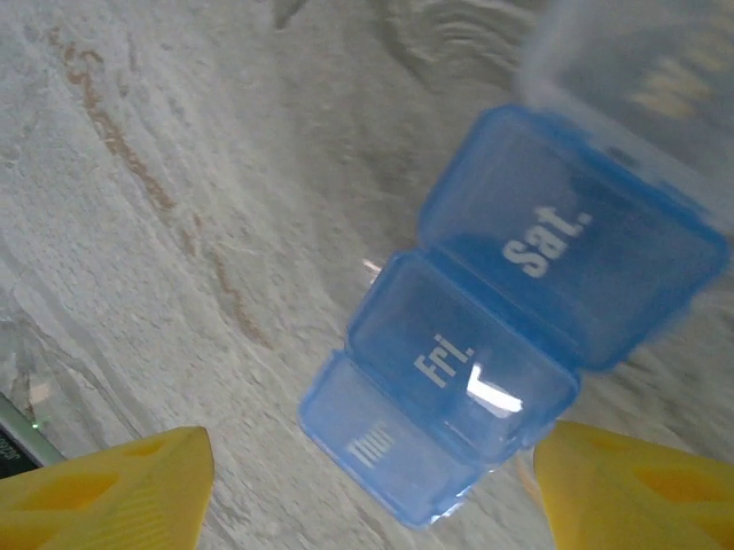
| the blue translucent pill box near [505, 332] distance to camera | 0.08 metres. |
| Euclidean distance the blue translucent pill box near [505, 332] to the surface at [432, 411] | 0.02 metres. |
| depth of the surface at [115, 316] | 0.18 metres. |
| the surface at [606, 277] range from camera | 0.08 metres. |
